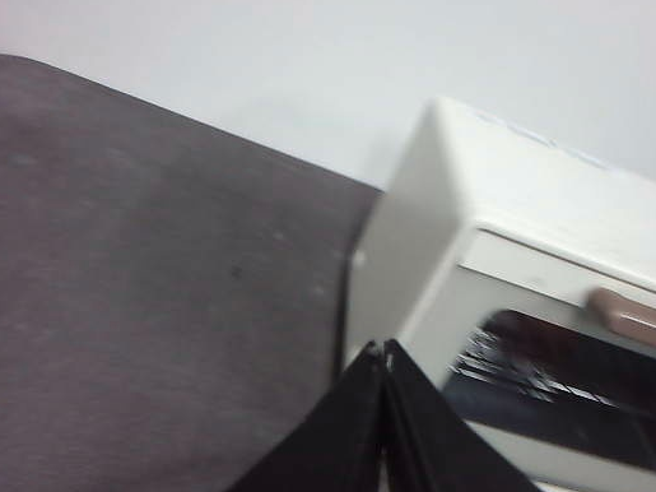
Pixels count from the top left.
Input: does the gripper need to shift left to line up with the beige handle at pixel <633, 320>
1: No 2: Yes
Output: 1
Input: After a 6.5 cm push forward along its pointing axis, is the end effector still shy of the beige handle at pixel <633, 320>?
1: Yes 2: No
Output: 1
